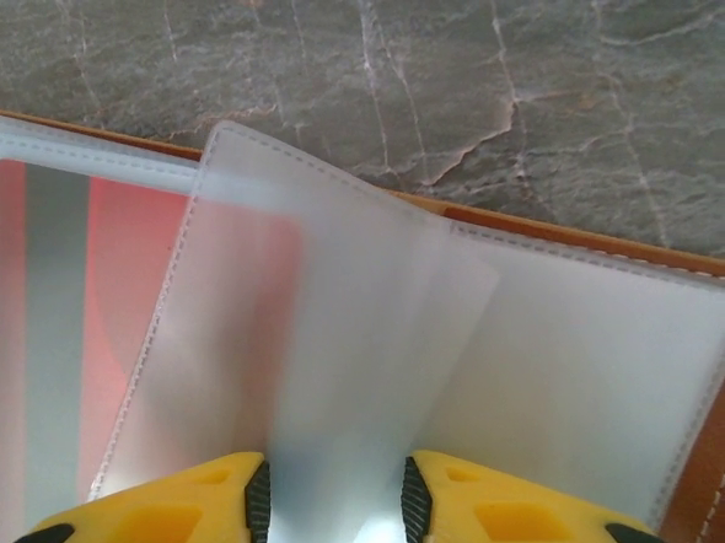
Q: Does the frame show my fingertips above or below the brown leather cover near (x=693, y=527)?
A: above
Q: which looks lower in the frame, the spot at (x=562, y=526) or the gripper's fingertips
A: the spot at (x=562, y=526)
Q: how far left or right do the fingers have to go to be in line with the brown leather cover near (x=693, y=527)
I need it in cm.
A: 6.4 to the right
